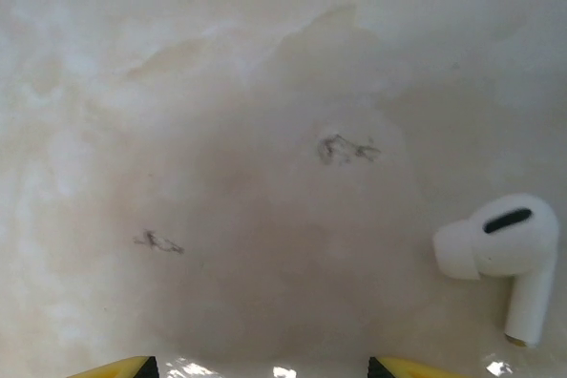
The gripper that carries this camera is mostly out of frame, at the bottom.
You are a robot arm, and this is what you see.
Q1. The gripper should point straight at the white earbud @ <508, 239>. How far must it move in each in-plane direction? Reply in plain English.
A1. Shift it 4.5 cm to the right and 4.1 cm up.

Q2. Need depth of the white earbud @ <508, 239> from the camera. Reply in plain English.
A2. 6.9 cm or so.

